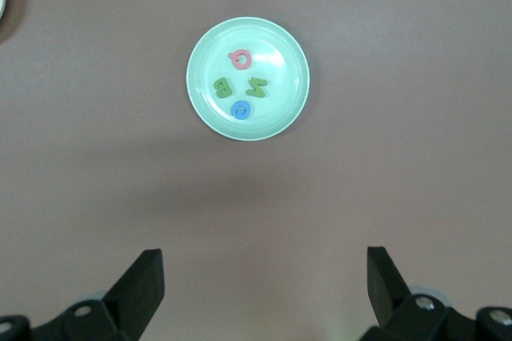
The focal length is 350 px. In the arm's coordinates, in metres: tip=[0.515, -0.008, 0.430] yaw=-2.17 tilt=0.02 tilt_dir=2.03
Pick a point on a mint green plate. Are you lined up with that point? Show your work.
Mint green plate: pixel (247, 70)
Going straight down, the gripper lands at: (281, 131)
Error right in the picture ≈ -0.055 m
Error up in the picture ≈ 0.099 m
Picture right, in the arm's axes = (cos(yaw), sin(yaw)) = (cos(-2.17), sin(-2.17)) = (-0.564, -0.826)
Picture up, in the arm's axes = (-sin(yaw), cos(yaw)) = (0.826, -0.564)
Move = error right · picture right + error up · picture up = -0.055 · (-0.564, -0.826) + 0.099 · (0.826, -0.564) = (0.113, -0.010) m
Target = tip + move = (0.515, -0.008) + (0.113, -0.010) = (0.628, -0.018) m
Distance to move = √(0.113² + (-0.010)²) = 0.113 m
Lined up (within 0.02 m)? 0.113 ≥ 0.02, so no
